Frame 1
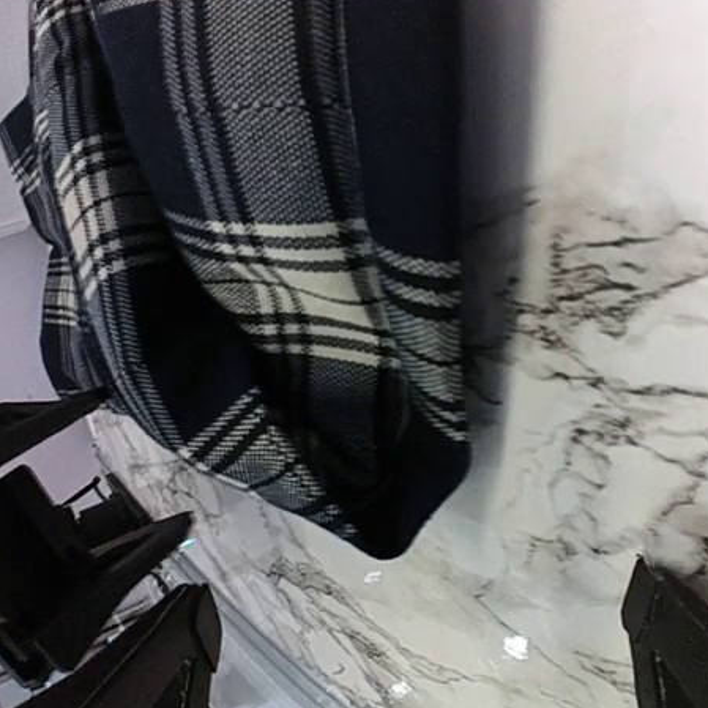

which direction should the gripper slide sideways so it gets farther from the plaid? right
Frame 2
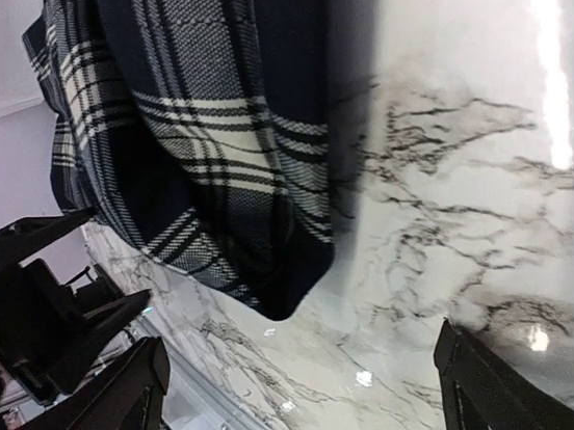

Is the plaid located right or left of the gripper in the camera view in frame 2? left
